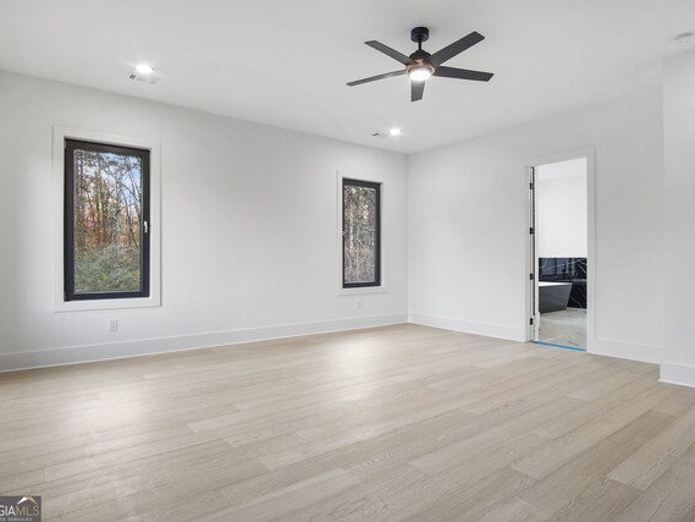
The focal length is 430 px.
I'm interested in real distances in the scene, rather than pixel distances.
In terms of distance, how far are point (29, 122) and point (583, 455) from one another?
522 cm

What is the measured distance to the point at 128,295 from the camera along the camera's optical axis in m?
4.66

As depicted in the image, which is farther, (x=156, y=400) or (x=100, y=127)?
(x=100, y=127)

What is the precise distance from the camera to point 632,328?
4452 mm

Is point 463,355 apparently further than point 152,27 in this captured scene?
Yes

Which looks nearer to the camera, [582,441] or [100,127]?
[582,441]

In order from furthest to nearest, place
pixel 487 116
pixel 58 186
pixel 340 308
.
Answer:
pixel 340 308 > pixel 487 116 > pixel 58 186

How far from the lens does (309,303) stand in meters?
5.96

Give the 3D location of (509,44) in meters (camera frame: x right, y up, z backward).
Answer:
(1.31, 1.74, -3.42)

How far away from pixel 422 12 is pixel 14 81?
149 inches

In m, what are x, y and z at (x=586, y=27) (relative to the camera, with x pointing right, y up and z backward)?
(1.79, 1.74, -3.16)

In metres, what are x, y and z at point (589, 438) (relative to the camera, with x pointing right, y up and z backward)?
(1.45, -1.06, -2.54)

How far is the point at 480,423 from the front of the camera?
2.77m

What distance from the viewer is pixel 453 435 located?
2582 millimetres

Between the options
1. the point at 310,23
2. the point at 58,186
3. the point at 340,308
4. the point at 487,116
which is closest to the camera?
the point at 310,23

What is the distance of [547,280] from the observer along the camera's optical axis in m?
9.60

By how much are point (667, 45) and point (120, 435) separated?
491cm

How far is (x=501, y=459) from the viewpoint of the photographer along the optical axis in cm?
228

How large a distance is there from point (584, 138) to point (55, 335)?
19.6 feet

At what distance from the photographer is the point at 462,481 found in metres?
2.06

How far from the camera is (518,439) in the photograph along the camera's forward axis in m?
2.52

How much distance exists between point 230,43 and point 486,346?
13.8ft

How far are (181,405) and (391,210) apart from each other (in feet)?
15.0
